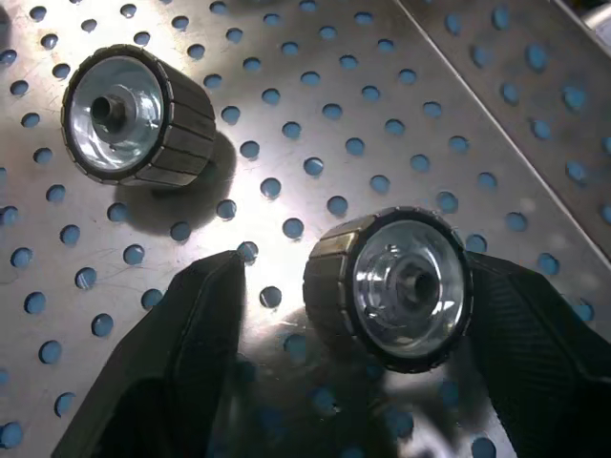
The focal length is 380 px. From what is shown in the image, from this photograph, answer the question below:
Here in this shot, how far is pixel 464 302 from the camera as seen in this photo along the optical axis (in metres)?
0.085

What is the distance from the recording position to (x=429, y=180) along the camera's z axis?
0.114 m

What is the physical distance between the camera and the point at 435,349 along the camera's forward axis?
0.267 feet

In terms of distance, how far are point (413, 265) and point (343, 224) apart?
0.024 metres

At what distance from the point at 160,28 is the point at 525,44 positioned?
123mm

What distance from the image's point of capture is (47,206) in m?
0.114

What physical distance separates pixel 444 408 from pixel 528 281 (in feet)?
0.130

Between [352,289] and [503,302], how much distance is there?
0.113 ft

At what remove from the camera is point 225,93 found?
0.411ft

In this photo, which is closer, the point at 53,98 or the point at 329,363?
the point at 329,363

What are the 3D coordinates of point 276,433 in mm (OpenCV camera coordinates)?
(-7, 51, 94)

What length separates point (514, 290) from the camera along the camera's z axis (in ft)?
0.257

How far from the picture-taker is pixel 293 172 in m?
0.116

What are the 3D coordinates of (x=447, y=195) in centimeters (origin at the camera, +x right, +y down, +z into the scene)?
(4.3, -1.1, 11.2)

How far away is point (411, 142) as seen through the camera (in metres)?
0.118

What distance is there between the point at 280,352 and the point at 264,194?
0.152ft

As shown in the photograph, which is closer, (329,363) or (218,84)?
(329,363)

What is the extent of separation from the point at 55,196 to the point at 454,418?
13.1cm

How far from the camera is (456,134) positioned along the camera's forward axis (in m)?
0.119

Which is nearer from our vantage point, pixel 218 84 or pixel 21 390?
pixel 21 390

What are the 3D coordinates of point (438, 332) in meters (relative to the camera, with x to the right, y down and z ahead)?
(0.030, 0.023, 0.083)
